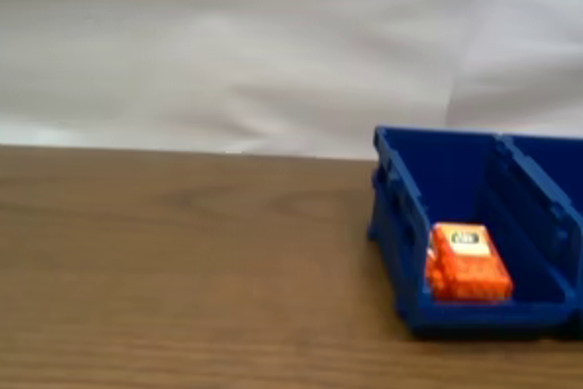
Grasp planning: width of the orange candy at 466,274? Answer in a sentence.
The orange candy at 466,274 has a width of 1.8 inches.
